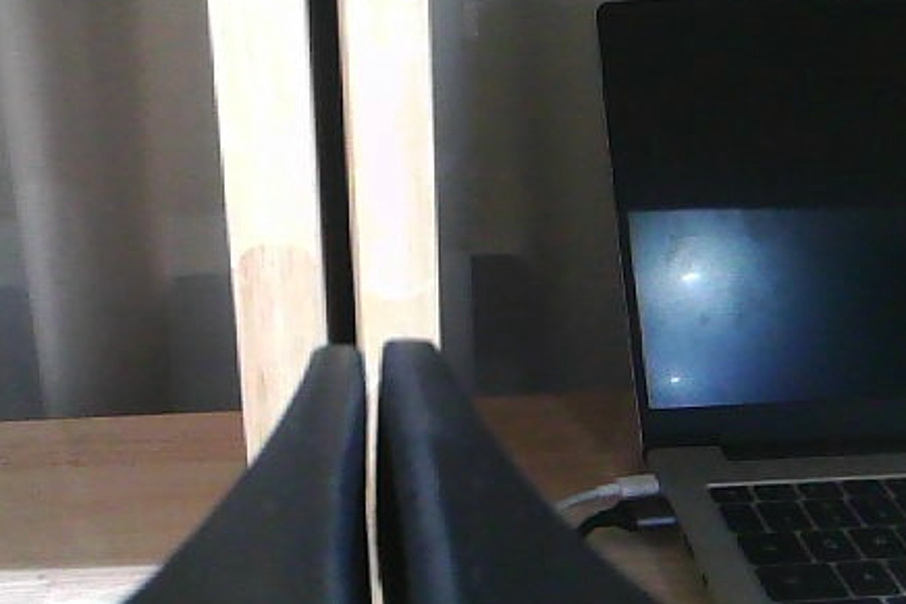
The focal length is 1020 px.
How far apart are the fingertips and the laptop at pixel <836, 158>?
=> 41.9 cm.
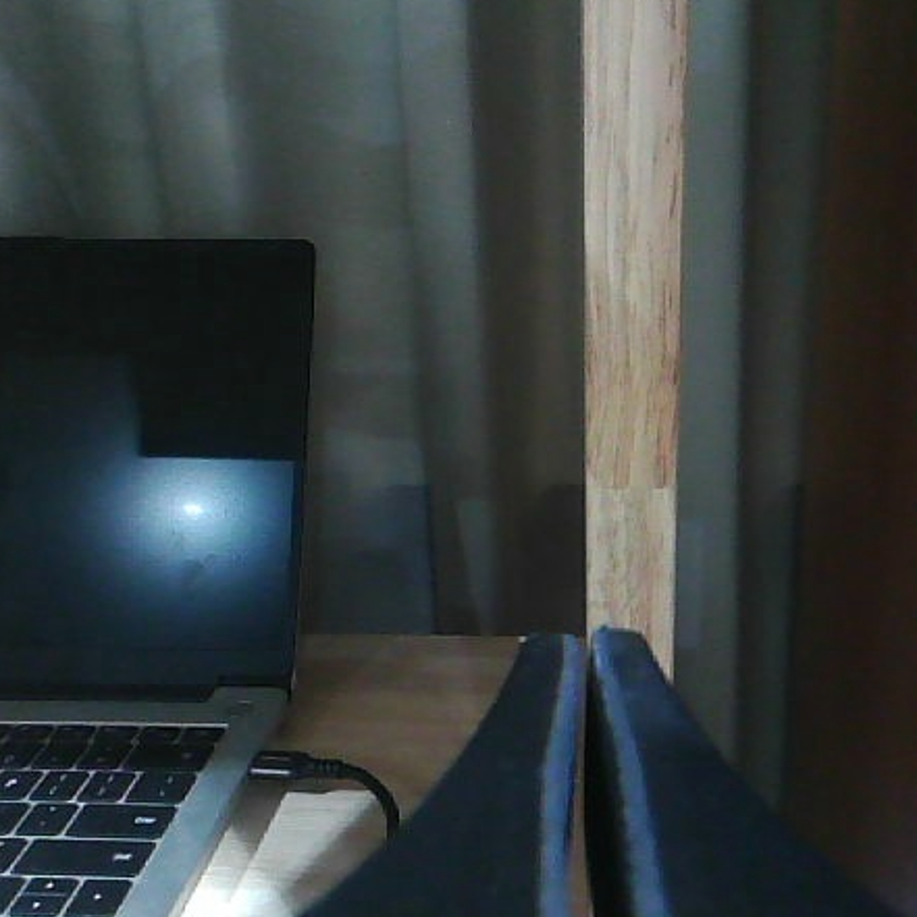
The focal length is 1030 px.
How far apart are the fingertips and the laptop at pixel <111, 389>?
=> 43.8 cm.
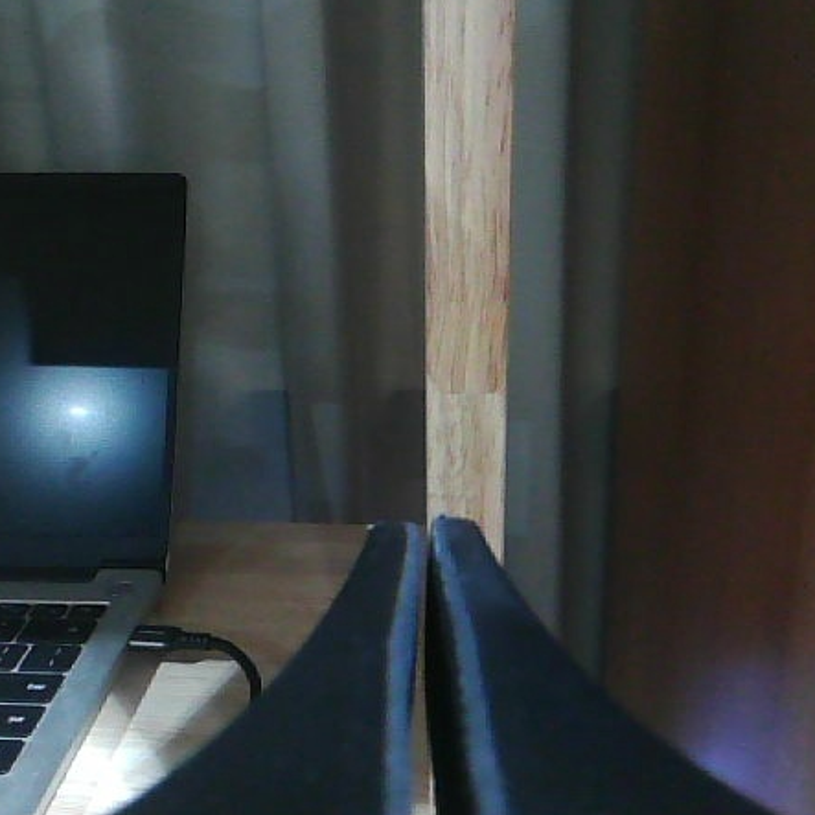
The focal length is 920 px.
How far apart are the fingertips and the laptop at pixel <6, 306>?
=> 43.8 cm.
